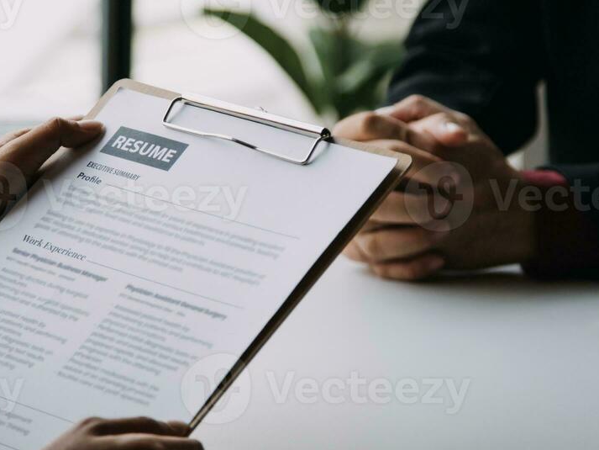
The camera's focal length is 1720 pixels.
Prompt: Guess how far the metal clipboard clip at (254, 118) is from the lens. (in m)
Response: 0.985 metres

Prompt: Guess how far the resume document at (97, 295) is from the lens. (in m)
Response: 0.913 metres

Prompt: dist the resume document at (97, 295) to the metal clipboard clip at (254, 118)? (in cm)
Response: 14.8 centimetres

